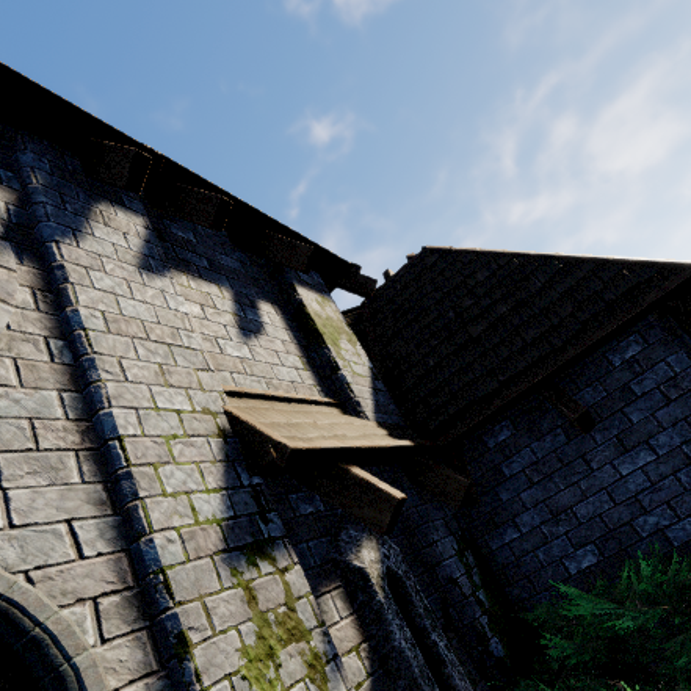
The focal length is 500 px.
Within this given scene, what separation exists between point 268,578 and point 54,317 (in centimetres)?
200

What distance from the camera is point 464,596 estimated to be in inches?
173

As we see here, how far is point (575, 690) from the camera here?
132 inches

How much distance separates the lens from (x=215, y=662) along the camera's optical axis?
2.27 meters

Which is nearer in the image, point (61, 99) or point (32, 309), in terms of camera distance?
point (32, 309)

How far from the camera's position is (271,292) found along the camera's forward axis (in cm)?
600

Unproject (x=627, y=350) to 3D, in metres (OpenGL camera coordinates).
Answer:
(2.89, -0.06, -5.01)

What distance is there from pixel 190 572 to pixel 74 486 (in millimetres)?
702

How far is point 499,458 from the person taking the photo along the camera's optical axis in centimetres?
551

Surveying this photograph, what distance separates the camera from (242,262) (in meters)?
5.90

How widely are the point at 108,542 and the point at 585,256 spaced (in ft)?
16.9

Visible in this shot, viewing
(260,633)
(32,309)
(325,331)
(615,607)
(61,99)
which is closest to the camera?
(260,633)

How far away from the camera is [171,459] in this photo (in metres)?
2.87

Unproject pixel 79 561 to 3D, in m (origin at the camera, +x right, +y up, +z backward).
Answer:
(-1.18, -0.97, -2.24)

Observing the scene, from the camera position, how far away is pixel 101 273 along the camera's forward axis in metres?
3.50

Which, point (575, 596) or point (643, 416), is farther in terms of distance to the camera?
point (643, 416)

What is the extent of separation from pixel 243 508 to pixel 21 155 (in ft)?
9.70

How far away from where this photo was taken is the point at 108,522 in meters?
2.47

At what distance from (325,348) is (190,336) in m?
2.08

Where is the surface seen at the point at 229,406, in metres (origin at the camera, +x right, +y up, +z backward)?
(-0.82, -0.44, -3.59)

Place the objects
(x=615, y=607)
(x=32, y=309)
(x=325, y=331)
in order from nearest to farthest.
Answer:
1. (x=32, y=309)
2. (x=615, y=607)
3. (x=325, y=331)

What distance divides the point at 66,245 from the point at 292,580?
8.53 feet

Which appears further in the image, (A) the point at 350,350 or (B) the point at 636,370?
(A) the point at 350,350
